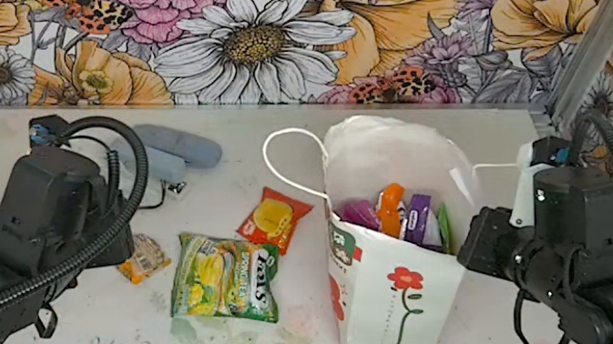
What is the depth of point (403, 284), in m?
0.790
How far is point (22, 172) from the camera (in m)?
0.514
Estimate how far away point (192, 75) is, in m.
1.210
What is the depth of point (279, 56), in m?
1.191
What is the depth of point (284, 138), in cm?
78.9
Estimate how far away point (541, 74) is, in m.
1.236
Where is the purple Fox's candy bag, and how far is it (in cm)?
(415, 215), 85.7 cm
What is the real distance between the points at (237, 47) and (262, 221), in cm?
30.8
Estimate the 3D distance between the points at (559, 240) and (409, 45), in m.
0.662
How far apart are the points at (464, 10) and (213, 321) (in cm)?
64.4
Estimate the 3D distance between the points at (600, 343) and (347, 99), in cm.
81.0
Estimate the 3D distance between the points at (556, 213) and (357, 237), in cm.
23.3
